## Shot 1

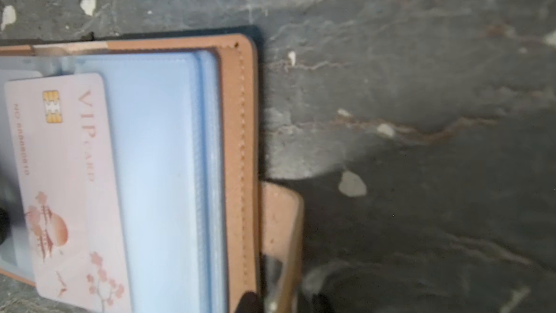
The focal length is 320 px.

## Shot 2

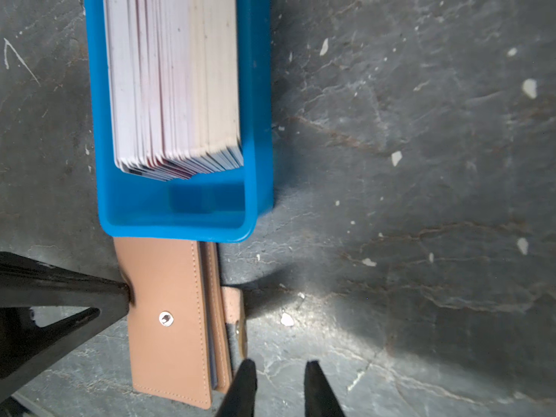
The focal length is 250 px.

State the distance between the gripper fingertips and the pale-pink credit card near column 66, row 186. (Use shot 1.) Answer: around 0.092 m
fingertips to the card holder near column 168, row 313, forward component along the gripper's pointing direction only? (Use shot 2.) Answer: around 0.058 m
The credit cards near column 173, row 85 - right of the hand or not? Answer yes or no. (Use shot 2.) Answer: no
